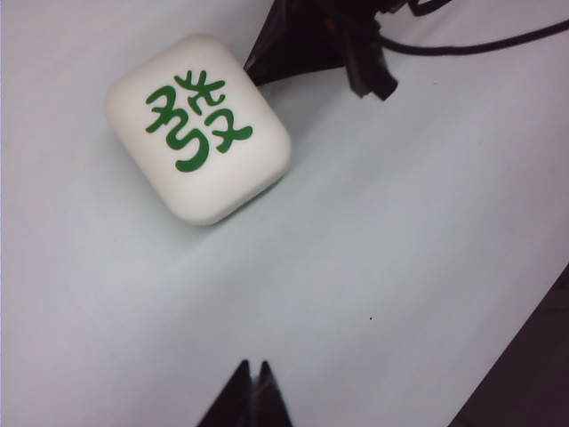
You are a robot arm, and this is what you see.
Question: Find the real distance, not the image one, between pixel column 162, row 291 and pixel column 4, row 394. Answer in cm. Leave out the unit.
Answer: 11

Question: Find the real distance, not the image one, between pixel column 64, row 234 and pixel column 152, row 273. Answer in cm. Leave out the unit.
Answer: 6

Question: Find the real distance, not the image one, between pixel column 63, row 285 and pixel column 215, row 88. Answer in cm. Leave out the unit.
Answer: 17

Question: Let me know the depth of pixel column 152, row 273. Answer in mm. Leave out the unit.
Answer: 279

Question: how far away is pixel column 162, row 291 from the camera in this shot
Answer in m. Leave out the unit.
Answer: 0.28

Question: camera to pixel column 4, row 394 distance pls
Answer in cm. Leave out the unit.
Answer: 25

